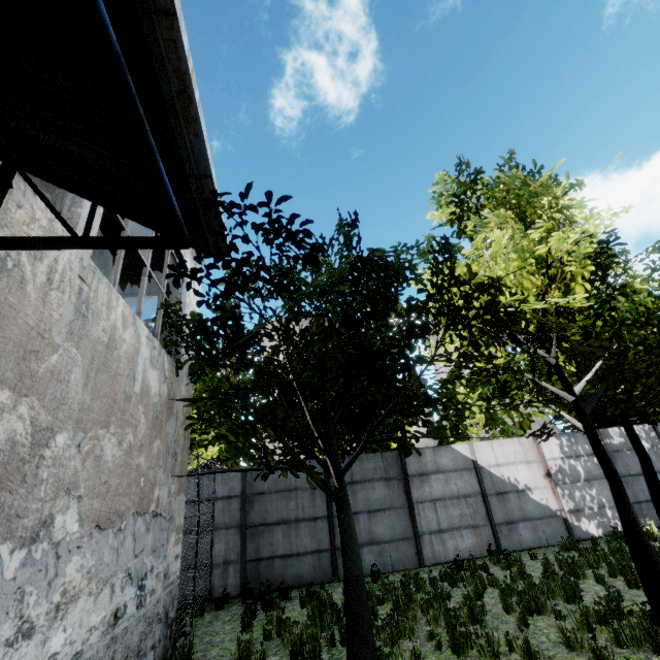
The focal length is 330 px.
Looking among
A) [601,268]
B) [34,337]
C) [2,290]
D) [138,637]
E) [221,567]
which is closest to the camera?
[2,290]

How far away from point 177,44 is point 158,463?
24.4 feet

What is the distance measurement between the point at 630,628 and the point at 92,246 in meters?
8.53

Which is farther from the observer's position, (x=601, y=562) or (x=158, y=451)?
(x=601, y=562)

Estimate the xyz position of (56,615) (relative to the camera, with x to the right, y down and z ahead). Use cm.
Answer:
(-256, 267, 309)

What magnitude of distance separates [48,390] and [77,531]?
158 centimetres

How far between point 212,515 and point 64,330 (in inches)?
383

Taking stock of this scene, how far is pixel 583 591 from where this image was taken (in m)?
6.90

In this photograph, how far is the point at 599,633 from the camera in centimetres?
551

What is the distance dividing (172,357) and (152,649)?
4.94 metres

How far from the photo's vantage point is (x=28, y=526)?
280 centimetres

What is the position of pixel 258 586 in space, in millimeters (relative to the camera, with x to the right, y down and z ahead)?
(-2226, 7960, 10250)

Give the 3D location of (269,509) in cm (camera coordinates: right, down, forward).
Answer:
(-204, 607, 1113)

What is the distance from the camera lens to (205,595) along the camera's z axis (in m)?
10.0

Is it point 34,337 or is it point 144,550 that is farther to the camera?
point 144,550

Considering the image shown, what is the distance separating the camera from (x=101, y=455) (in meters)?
3.98

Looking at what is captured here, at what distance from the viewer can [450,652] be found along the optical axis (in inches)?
216

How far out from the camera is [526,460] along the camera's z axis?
42.8 ft

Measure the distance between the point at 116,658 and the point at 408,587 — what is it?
6.00 metres

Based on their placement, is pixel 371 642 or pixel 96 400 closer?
pixel 96 400

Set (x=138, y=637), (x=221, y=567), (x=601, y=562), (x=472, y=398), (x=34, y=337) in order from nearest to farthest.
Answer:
(x=34, y=337)
(x=138, y=637)
(x=601, y=562)
(x=221, y=567)
(x=472, y=398)

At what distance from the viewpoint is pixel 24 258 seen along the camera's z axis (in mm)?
2881

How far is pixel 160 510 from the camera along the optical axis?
577cm
